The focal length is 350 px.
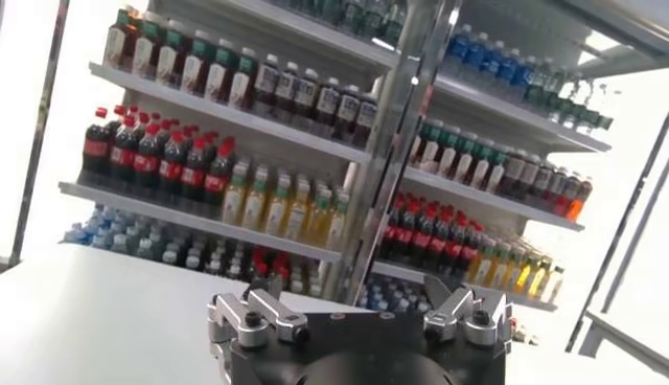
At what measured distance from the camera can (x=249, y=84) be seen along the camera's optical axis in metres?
1.112

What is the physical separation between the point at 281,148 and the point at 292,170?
124mm

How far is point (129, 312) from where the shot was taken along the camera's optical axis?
1.466 ft

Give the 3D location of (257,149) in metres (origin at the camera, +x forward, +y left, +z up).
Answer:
(1.412, 0.315, 0.201)

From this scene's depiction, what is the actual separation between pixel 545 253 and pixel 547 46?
0.978 metres

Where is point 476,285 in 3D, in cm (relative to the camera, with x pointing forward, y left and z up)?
(136.2, -56.1, -34.3)

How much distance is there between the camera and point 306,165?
146.1cm

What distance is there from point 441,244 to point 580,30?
115.9 cm

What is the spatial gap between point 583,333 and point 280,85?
149.7 cm

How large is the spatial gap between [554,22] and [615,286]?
5.752 feet

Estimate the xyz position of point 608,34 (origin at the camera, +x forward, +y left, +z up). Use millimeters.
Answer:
(1312, -1053, 629)

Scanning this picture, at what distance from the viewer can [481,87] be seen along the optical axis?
1.312 m

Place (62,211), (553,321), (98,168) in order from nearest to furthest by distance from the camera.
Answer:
1. (98,168)
2. (62,211)
3. (553,321)

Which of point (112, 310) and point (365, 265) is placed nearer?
point (112, 310)

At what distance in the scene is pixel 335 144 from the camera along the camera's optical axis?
45.90 inches

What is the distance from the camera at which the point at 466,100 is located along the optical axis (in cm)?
133.7

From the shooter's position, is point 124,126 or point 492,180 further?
point 492,180

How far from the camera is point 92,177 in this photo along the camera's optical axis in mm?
1043

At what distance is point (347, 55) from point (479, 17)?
768 millimetres

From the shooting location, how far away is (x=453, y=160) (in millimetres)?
1310

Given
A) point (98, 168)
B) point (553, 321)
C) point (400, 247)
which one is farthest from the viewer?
point (553, 321)

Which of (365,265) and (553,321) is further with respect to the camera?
(553,321)

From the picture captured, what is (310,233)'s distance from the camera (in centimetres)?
121.1
